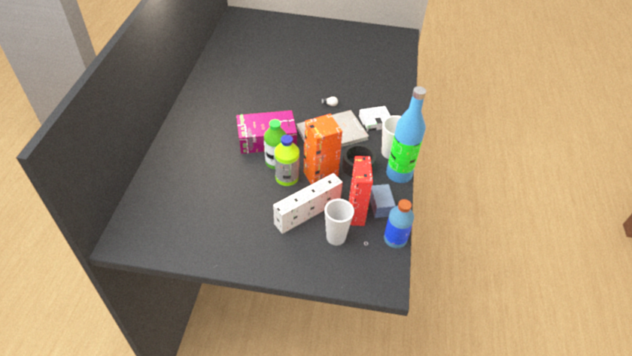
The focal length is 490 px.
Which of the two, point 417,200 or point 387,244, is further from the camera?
point 417,200

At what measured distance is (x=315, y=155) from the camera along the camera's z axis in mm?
1265

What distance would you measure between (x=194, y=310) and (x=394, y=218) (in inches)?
50.10

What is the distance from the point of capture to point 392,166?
1365 millimetres

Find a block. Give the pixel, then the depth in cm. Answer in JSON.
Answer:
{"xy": [381, 200], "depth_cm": 128.9}

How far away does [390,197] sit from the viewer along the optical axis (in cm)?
129.7

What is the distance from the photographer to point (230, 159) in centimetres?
142.7

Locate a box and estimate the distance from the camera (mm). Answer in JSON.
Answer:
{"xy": [322, 148], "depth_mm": 1255}

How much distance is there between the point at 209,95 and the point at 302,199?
1.932 ft

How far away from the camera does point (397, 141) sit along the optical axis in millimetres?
1293

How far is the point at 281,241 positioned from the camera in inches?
49.07

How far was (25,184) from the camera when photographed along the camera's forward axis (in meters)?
2.543

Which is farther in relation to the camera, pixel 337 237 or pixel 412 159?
pixel 412 159

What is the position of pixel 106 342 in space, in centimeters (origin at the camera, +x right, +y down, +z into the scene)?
(-85.6, 67.0, 201.3)

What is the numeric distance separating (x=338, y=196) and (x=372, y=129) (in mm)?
317

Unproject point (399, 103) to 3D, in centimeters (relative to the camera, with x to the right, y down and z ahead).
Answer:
(27.7, -24.8, 162.7)

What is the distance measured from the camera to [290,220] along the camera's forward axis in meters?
1.245

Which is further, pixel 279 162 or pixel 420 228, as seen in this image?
pixel 420 228

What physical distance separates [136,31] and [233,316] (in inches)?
50.77
